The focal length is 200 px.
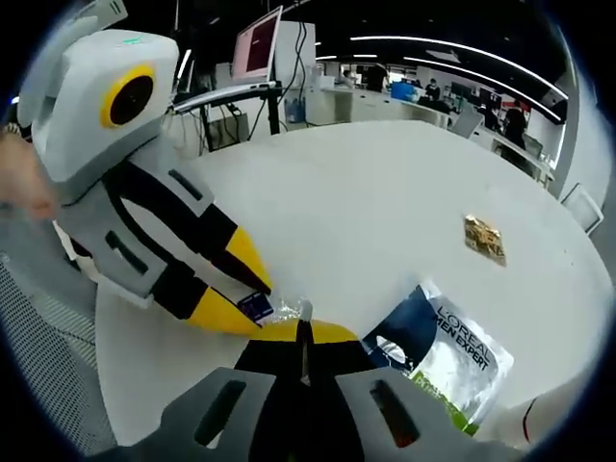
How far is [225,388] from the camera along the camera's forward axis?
0.047 m

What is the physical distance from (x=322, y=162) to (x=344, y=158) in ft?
0.138

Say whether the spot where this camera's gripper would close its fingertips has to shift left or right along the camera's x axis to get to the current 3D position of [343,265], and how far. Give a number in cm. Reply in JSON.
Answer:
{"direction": "right", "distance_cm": 1.9}

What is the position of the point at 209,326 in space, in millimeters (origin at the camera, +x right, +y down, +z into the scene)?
(-48, 47, 86)

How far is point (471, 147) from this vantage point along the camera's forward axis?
0.505 metres

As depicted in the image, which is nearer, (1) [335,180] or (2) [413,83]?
(1) [335,180]

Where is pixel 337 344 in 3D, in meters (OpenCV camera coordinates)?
(0.014, 0.049, 0.079)

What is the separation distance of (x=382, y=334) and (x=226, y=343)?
10.1 cm

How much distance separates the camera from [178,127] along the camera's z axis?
1.210m

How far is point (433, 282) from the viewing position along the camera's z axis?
0.464ft

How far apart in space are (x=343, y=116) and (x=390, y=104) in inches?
54.16

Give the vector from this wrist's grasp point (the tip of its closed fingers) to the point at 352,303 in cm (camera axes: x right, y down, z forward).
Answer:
(2.2, -0.5, 0.7)

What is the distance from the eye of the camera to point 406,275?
14.9 cm

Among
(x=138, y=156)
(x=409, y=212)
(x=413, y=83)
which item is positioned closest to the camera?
(x=138, y=156)

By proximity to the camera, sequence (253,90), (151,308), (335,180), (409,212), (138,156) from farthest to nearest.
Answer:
(253,90)
(335,180)
(409,212)
(151,308)
(138,156)

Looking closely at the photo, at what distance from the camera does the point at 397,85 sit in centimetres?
183.2

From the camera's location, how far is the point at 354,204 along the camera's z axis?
225mm

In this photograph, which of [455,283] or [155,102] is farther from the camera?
[455,283]

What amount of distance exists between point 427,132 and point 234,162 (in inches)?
25.46

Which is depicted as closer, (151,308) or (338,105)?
(151,308)

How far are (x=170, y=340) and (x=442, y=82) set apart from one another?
224.91 inches

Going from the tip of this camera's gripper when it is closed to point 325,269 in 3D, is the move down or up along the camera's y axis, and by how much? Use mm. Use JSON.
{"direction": "up", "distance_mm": 25}

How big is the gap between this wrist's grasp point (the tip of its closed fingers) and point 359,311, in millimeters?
26

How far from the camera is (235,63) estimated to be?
0.526 m

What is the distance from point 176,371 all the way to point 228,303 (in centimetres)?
7.2

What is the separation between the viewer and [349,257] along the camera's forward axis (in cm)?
16.7

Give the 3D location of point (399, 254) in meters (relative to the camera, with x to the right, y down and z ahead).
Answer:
(0.084, 0.020, 0.167)
